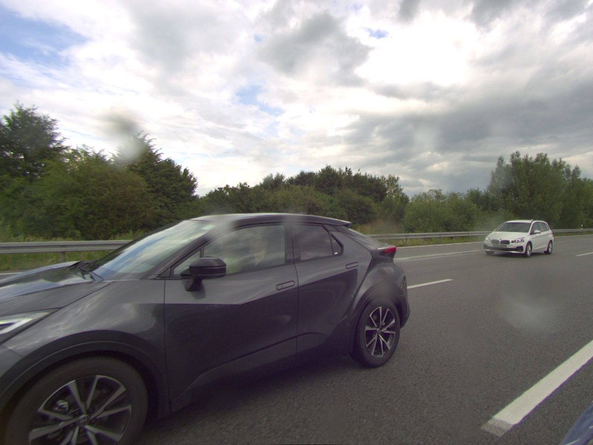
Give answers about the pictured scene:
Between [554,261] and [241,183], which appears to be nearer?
[554,261]

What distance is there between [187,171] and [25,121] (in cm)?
1229

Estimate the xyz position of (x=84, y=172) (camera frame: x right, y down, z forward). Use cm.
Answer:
(-1326, -302, 2352)

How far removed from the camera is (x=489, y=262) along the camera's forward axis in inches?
507

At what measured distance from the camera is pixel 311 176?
73.9 meters

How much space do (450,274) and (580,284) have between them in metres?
2.88

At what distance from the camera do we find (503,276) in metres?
9.60

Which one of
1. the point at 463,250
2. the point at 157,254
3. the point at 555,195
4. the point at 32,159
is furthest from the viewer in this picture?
the point at 555,195

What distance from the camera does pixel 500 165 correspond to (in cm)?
4629

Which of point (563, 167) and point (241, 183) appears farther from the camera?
point (563, 167)

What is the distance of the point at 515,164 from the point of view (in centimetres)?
4703

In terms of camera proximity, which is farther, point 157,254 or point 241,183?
point 241,183

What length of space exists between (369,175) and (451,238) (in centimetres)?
4546

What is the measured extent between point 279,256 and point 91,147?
2651 cm

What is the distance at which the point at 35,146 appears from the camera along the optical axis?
1131 inches

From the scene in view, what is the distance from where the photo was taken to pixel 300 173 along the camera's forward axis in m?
74.8

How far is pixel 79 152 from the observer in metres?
25.3

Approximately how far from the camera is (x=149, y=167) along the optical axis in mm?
29234

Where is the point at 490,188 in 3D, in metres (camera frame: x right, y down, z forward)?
(21.70, -3.62, 40.38)

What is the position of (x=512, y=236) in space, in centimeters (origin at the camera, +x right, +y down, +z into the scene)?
(938, 57, 1568)

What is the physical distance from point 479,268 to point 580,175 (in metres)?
54.7

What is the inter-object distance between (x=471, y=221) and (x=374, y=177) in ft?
127

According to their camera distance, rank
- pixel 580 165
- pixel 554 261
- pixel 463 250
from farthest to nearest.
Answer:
pixel 580 165 → pixel 463 250 → pixel 554 261
